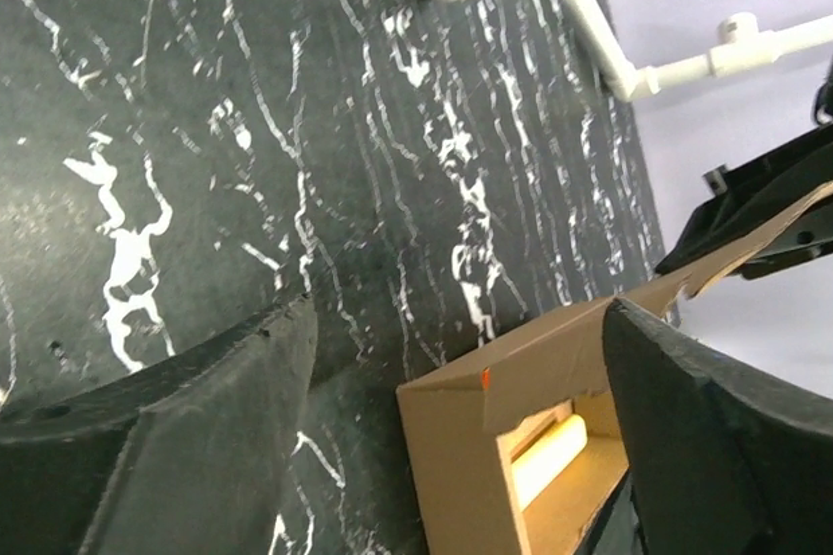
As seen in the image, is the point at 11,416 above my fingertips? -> no
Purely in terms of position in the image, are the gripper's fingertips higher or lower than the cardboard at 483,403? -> higher
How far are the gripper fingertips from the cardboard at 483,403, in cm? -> around 9.3 centimetres
